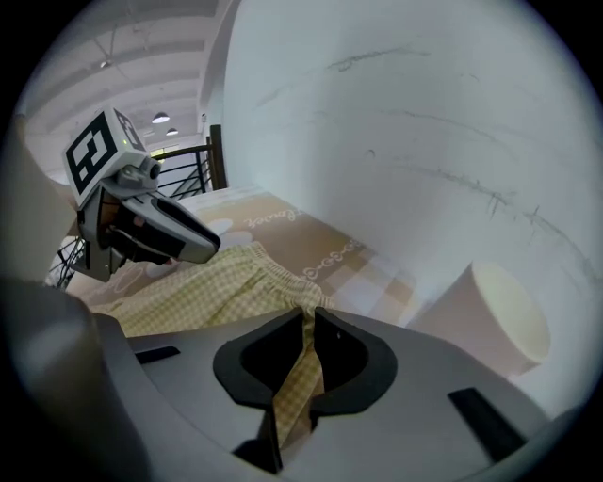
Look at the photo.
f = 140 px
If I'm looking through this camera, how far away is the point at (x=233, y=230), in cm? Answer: 23.9 cm.
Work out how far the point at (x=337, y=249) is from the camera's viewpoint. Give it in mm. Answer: 207 mm.
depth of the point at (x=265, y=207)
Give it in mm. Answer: 325 mm.
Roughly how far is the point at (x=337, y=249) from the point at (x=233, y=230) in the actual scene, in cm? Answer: 18.4 cm.
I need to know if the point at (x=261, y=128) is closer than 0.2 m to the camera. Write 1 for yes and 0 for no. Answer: 0
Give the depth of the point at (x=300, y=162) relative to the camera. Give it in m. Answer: 0.279 m.
